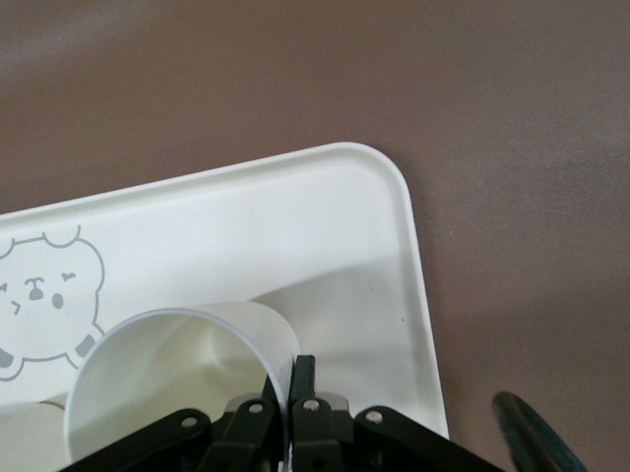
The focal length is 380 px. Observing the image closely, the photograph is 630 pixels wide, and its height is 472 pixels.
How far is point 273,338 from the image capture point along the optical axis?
0.159 metres

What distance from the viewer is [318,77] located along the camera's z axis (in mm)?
209

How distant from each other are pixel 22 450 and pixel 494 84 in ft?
1.169

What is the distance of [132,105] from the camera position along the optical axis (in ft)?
0.760

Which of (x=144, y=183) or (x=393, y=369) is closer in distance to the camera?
(x=393, y=369)

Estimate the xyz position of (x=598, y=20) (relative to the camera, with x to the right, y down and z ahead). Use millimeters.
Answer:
(136, -105, 183)

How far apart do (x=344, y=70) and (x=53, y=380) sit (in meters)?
0.261

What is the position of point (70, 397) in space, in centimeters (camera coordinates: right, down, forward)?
(-9.2, 6.0, 14.1)

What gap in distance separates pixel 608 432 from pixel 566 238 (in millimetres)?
94

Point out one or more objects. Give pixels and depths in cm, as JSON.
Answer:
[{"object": "cup", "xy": [177, 364], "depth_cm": 19.1}, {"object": "tray", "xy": [325, 226], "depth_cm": 20.6}]

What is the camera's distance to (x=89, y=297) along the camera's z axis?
236 millimetres

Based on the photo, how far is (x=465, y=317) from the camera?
194mm

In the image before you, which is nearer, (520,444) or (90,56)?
(520,444)

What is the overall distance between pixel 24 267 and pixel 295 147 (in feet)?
0.641

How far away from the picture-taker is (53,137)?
24.3 centimetres

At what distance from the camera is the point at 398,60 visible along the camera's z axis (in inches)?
7.91

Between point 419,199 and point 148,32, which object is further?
point 148,32

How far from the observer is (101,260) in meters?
0.234
